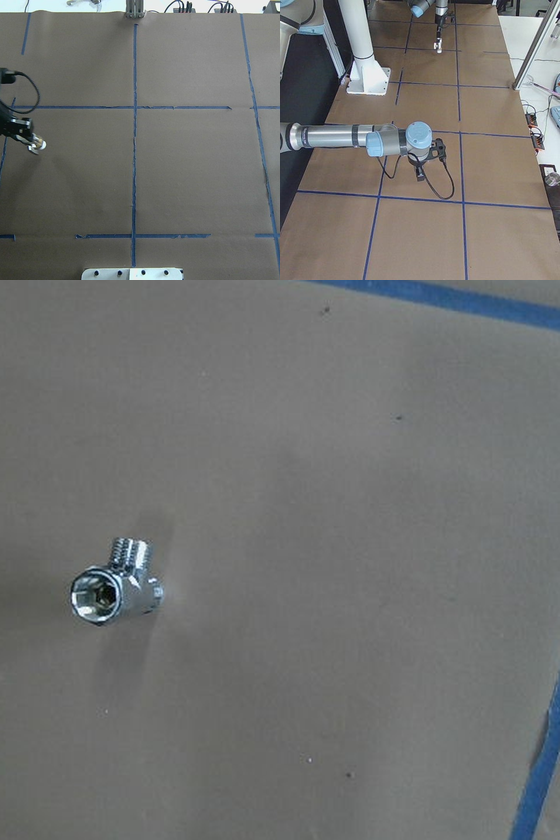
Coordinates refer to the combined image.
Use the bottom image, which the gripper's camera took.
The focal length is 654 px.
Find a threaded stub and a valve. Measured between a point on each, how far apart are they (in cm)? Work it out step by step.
Threaded stub: at (129, 550), depth ≈ 30.6 cm
Valve: at (115, 591), depth ≈ 30.2 cm
Gap across the image ≈ 2.0 cm
Depth gap = 30.6 - 30.2 = 0.4 cm
Distance = √(gap across the image² + depth gap²) = √(2.0² + 0.4²) = 2.0 cm
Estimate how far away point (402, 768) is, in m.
0.318
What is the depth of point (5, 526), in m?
0.353
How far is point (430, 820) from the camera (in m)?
0.315
